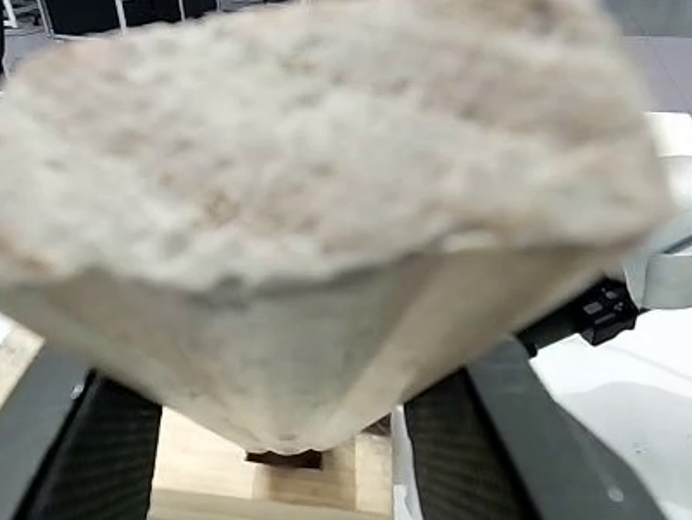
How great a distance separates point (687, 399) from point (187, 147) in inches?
13.57

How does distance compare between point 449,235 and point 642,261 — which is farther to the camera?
point 642,261

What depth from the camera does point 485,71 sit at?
4.7 cm

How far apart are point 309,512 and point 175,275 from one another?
0.203 m

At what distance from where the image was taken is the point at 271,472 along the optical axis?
0.749ft

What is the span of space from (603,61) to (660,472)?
287mm

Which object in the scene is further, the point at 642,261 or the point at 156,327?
the point at 642,261

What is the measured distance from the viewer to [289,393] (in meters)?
0.066

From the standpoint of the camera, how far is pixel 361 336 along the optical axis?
55 mm

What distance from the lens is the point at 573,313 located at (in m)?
0.256

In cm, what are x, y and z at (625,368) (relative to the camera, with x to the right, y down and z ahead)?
(16.3, 6.5, 33.2)

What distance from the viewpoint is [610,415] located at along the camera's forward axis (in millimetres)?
302

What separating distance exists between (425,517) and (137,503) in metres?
0.045

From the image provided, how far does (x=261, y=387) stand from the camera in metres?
0.065

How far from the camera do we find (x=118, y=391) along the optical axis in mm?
68

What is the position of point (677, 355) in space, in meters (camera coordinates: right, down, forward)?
(0.197, 0.058, 0.343)

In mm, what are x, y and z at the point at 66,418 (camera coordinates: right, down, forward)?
(-33, 19, 56)

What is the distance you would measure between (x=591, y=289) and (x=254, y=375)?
0.226 meters

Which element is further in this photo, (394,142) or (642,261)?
(642,261)

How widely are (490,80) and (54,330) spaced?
0.048 metres

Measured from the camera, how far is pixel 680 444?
0.943ft
